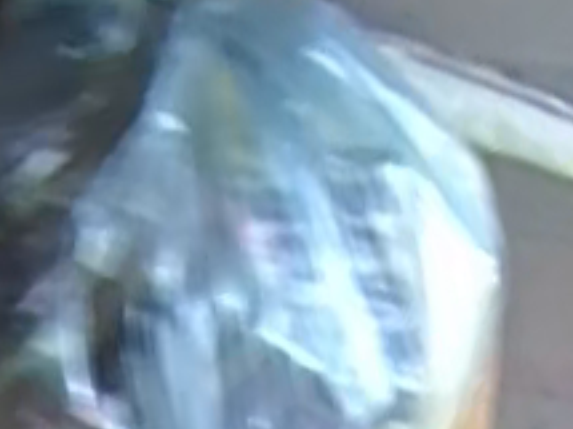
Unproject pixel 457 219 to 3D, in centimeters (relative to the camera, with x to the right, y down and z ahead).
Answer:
(10.0, 0.3, 87.9)

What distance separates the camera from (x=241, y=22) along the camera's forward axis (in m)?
0.869

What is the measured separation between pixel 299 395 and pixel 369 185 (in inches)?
4.85

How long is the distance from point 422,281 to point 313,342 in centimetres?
8.0

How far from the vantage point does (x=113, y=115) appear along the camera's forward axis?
86.9 centimetres

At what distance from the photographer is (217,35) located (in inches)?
32.09

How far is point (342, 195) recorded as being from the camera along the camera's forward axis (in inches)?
33.28

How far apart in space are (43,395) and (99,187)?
0.389ft

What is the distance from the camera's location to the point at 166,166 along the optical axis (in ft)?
2.685

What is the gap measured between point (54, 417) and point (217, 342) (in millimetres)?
98

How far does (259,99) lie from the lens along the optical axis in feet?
2.719

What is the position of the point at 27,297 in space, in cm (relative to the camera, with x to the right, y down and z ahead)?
(-14.3, 4.6, 82.9)

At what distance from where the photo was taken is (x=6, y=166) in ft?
2.780

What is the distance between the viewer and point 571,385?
4.205 ft

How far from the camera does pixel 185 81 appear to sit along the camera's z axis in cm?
83.8

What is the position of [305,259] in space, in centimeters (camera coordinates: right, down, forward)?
(1.0, 2.5, 83.9)

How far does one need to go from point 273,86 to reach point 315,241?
0.297ft

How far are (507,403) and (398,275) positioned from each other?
0.486 m
